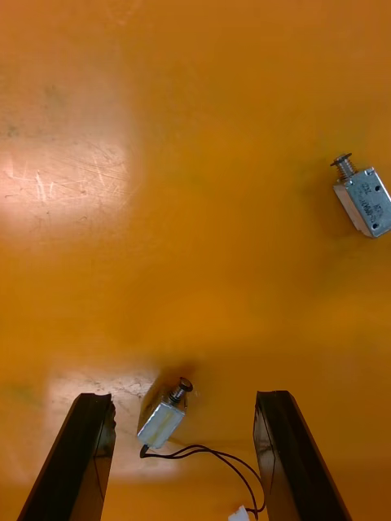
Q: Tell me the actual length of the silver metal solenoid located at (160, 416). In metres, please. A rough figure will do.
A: 0.03 m.
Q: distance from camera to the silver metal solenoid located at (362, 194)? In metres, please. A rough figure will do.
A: 0.10 m.
